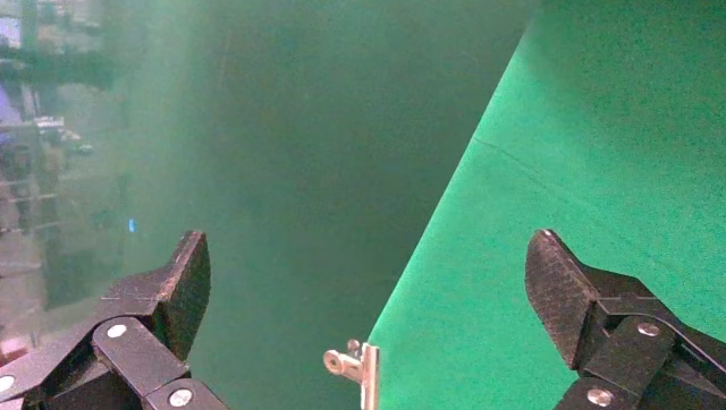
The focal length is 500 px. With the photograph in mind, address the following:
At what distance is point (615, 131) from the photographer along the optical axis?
0.291 meters

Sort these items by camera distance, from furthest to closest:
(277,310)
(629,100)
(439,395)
(277,310) > (439,395) > (629,100)

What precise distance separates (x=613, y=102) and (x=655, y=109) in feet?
0.071

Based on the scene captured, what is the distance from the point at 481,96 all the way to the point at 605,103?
8.4 cm

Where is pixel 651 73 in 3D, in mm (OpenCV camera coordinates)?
(154, -71, 273)

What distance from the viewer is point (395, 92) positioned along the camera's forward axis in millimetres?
402

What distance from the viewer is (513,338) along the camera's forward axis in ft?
1.193

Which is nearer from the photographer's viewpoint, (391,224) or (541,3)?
(541,3)

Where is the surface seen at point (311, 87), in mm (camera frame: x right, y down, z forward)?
(-50, -111, 471)

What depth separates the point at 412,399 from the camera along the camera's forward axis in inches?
17.62

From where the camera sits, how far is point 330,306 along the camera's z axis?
0.516 meters

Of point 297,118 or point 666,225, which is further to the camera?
point 297,118

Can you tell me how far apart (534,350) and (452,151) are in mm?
156

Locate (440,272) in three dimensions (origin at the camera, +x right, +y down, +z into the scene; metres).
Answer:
(0.061, 0.054, 0.396)

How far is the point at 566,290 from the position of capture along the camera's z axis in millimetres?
134

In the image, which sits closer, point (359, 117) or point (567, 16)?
point (567, 16)

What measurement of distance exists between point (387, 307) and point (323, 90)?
208 millimetres

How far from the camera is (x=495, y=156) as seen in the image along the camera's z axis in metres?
0.344

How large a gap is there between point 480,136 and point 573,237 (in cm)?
9.1

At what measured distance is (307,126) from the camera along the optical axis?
48.5 centimetres

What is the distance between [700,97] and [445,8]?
0.171 m

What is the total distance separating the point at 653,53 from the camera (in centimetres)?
27.1

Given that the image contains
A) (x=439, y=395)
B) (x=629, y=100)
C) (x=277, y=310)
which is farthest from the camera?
(x=277, y=310)
